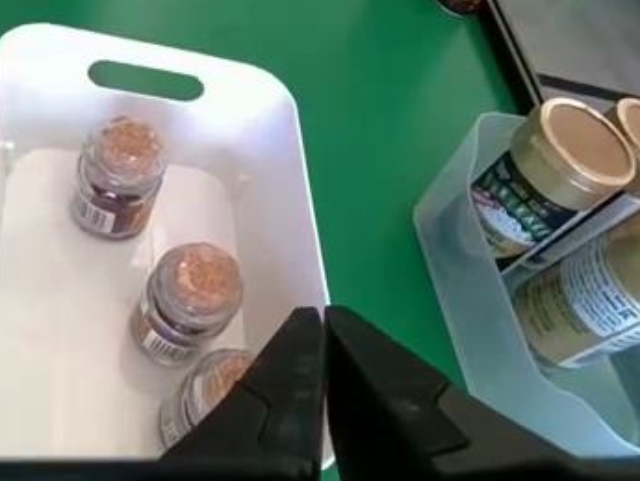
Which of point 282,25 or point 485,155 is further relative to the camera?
point 282,25

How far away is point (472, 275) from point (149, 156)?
0.196 metres

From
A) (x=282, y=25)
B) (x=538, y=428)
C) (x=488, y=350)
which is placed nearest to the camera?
(x=538, y=428)

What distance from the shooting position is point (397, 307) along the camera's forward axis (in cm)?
37.0

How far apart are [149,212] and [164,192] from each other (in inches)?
1.35

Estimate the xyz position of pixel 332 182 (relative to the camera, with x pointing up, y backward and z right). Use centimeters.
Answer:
(3.8, -40.0, 0.7)

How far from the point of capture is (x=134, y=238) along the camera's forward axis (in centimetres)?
31.1

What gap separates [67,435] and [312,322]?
0.197 m

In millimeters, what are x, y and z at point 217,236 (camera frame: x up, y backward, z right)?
(2, -333, -57)

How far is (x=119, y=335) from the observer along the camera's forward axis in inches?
11.06

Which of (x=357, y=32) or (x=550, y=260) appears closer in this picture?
(x=550, y=260)

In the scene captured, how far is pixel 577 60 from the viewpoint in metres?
2.501

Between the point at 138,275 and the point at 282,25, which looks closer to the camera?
the point at 138,275

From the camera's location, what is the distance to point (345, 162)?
0.416m

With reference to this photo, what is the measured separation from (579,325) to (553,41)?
243.8 cm

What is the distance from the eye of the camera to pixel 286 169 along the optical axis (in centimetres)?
28.6

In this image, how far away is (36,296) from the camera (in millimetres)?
272

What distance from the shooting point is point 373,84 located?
47.5cm

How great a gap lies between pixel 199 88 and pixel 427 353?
0.220 meters

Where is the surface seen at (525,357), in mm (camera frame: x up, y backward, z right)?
(-59, -316, 102)

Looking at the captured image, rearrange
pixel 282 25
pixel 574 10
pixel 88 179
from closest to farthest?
pixel 88 179
pixel 282 25
pixel 574 10

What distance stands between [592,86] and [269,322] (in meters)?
2.486

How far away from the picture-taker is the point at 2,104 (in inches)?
10.63
